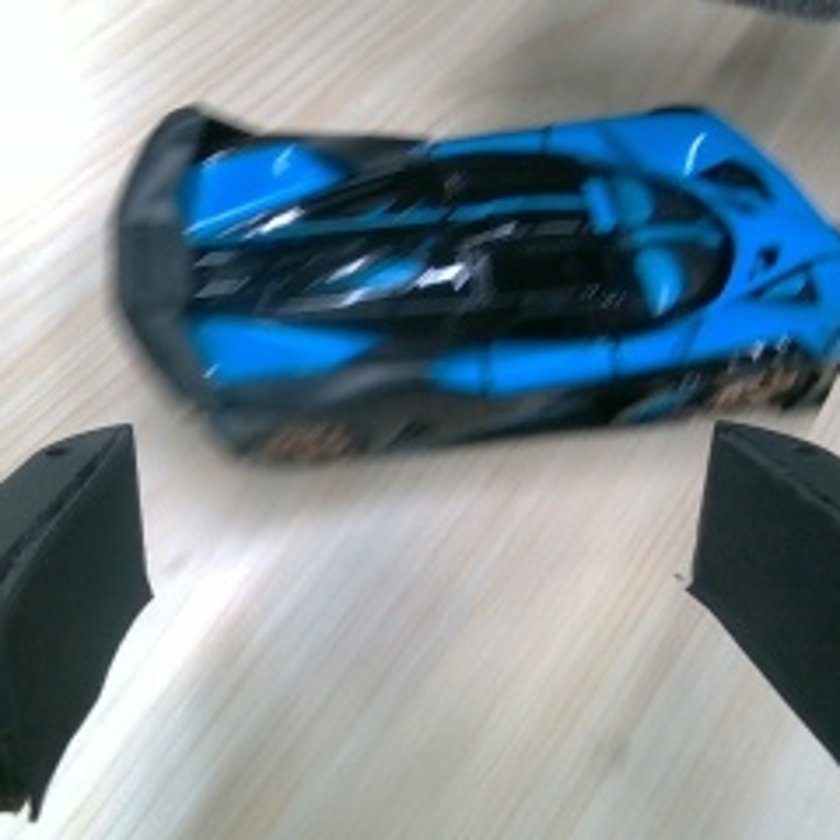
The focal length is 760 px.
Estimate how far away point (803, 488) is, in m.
0.08
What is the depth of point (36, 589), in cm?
7.1
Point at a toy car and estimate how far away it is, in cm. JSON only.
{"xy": [393, 292], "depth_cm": 14.2}
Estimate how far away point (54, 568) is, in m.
0.07
